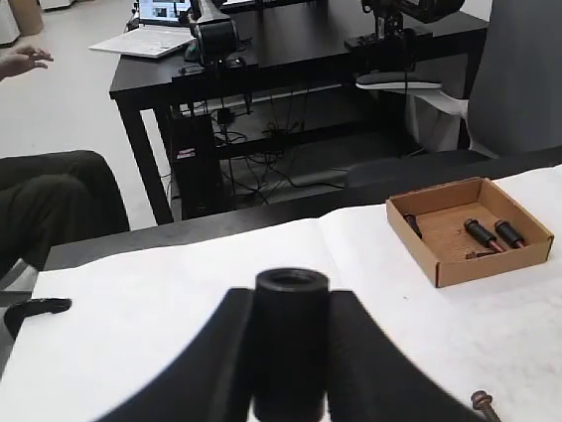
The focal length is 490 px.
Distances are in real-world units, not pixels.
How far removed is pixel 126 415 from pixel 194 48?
1.516 m

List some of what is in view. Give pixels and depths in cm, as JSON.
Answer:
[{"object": "matte black cylindrical metal sleeve", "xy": [291, 368], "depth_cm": 10.8}]

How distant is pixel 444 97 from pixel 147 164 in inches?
36.66

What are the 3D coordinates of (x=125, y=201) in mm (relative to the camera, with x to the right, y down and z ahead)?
(-722, -47, 2293)

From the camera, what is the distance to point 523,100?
1199 mm

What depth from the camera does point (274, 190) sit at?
2174mm

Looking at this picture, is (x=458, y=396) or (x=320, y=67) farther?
(x=320, y=67)

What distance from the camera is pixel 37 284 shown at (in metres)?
0.700

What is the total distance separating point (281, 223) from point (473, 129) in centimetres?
92.2

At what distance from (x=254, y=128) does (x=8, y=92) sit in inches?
89.62

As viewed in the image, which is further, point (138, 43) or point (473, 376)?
point (138, 43)

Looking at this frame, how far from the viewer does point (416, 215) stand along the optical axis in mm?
726

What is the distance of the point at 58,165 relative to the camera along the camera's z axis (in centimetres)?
141.2

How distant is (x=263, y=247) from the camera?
2.333ft

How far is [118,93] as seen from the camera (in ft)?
4.544

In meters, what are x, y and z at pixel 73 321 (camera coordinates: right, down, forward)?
(-0.260, 0.138, 0.629)

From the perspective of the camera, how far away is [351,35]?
5.223 ft

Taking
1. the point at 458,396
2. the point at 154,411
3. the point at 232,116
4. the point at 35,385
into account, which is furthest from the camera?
the point at 232,116
